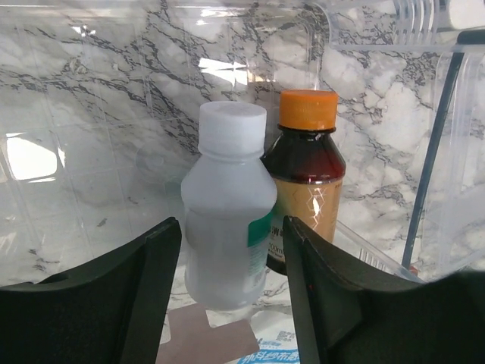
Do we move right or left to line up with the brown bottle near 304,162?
right
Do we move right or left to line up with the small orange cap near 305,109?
right
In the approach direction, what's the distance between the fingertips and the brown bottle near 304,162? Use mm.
19 mm
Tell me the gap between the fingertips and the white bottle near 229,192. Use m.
0.029 m
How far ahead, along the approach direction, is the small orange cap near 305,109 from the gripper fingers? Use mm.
34 mm
